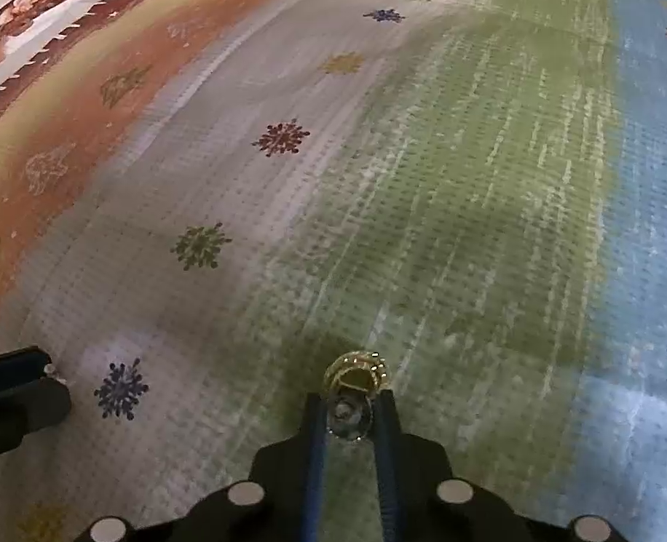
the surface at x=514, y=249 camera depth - 14.0 centimeters
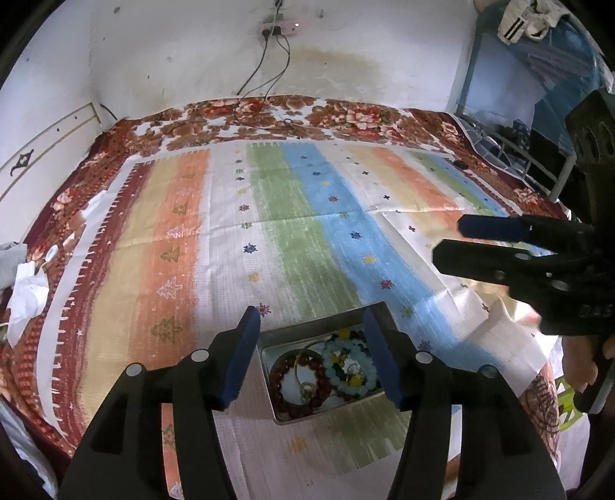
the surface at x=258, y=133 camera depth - 78.2 centimeters
